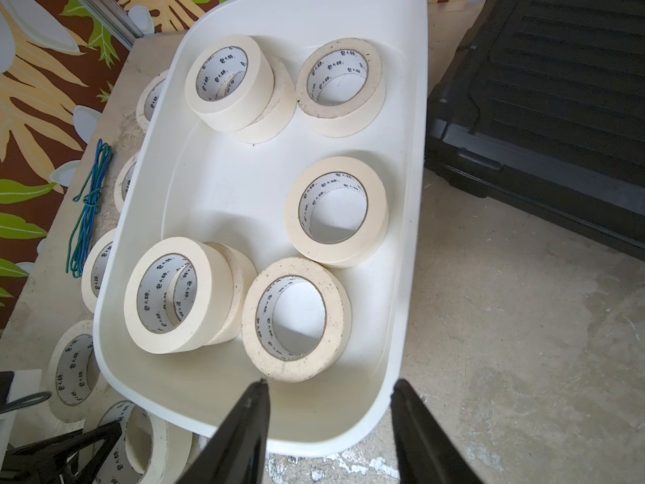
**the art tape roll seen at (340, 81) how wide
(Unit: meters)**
Close to 0.113 m.

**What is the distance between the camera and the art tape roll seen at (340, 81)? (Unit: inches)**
15.2 in.

